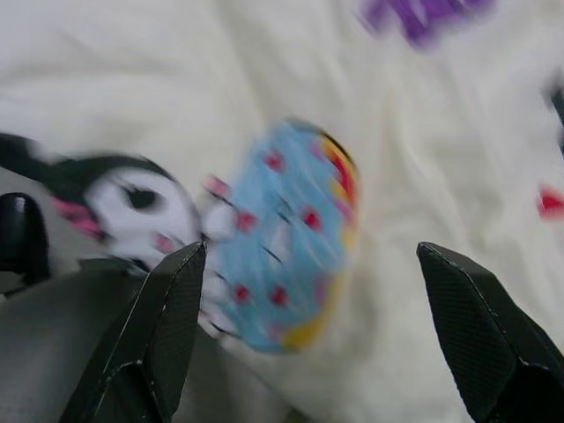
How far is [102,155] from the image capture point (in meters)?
0.197

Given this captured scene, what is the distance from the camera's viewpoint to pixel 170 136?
204 millimetres

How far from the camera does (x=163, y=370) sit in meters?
0.074

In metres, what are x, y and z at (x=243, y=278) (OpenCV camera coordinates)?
(-0.023, 0.043, 0.219)

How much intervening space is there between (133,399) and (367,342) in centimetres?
19.5

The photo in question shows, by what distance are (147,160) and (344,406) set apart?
206mm

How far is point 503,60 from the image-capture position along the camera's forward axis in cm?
22.0

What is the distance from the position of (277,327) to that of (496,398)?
0.537 ft

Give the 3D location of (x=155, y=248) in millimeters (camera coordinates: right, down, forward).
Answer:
(-75, 24, 214)

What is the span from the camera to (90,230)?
8.26 inches

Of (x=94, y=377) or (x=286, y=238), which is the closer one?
(x=94, y=377)

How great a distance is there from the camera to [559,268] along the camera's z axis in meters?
0.240

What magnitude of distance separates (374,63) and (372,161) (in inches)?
2.22

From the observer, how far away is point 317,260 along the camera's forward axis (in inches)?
8.51

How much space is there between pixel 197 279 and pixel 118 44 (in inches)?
5.64

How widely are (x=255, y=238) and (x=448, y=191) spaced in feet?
0.415

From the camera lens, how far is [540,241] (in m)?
0.239

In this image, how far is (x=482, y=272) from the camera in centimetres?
8.8

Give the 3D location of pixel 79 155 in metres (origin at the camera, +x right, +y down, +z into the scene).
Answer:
(-0.110, -0.029, 0.194)

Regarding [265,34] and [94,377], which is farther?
[265,34]
